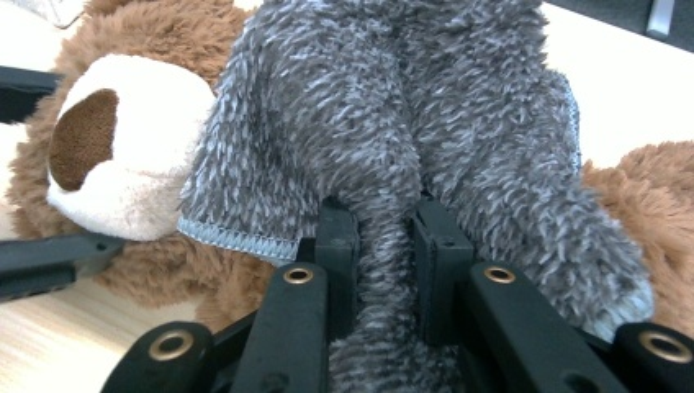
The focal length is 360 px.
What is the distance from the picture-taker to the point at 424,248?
0.081m

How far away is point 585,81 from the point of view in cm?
28.3

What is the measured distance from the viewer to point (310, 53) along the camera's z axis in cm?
8.9

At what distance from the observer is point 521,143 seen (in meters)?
0.095

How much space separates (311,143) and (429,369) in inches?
2.43

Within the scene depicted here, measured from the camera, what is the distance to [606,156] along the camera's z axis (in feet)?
0.822

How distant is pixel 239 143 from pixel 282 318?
0.052 m

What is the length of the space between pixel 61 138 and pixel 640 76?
0.389 metres

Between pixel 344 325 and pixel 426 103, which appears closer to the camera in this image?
pixel 344 325

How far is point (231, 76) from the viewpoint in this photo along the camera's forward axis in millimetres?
92

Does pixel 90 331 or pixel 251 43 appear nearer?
pixel 251 43

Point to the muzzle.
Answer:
(115, 148)

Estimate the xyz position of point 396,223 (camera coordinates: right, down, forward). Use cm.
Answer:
(1.3, 0.7, 9.1)

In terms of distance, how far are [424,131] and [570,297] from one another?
0.179 feet

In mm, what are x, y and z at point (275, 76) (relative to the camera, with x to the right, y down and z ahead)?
(-18, -30, 90)

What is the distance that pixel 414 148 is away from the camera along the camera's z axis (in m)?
0.096

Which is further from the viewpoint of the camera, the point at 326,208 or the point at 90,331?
the point at 90,331

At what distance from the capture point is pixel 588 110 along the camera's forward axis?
269 millimetres
